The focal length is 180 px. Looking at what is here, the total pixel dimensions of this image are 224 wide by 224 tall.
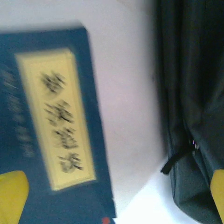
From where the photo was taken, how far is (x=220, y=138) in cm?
17.4

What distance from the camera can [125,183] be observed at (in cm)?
18.1

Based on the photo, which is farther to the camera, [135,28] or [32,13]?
[135,28]

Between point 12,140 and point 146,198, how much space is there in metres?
0.154

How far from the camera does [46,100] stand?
0.383 ft

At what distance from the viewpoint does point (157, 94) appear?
0.600 ft

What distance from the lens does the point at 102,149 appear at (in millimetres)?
143

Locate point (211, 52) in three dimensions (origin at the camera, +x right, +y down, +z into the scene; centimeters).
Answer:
(7.7, -4.6, 14.0)

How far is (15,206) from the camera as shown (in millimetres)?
86

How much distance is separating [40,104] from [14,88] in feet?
0.057

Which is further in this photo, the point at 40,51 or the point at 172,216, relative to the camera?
the point at 172,216

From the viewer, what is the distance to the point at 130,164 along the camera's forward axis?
180 millimetres

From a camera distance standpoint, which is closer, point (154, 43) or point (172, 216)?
point (154, 43)

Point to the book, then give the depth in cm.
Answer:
[37,131], 11.9 cm

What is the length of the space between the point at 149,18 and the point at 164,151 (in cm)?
13.6

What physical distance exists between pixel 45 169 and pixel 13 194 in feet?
0.134

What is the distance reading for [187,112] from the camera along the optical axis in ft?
0.523

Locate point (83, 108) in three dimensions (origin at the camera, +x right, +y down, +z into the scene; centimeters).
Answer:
(-2.0, -0.3, 12.9)
